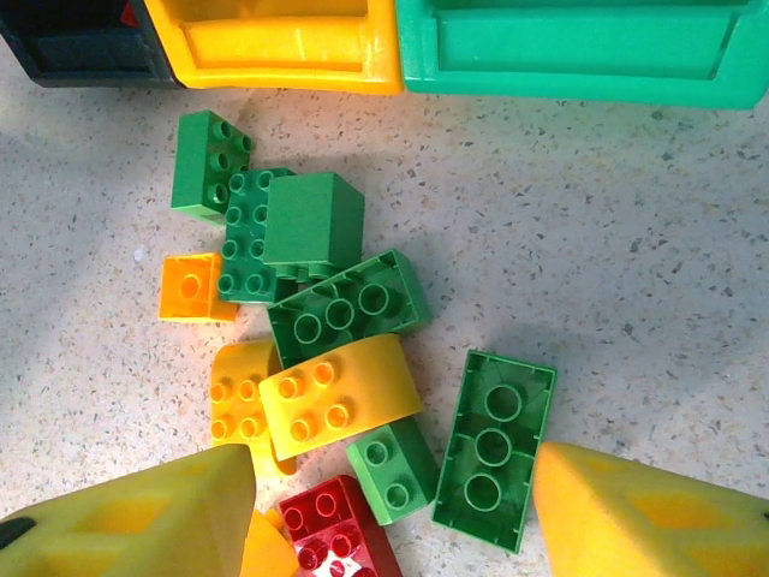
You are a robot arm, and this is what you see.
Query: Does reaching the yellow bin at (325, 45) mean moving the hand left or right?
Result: left
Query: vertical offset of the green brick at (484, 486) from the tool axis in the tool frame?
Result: 6.4 cm down
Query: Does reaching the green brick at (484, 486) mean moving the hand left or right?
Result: right
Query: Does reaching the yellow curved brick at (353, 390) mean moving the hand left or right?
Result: left
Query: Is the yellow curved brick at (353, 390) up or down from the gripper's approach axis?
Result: down
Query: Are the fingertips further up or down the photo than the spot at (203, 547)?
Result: up
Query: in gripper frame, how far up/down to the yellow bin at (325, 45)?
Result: 7.9 cm up
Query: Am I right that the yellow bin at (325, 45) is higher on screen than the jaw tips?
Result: yes
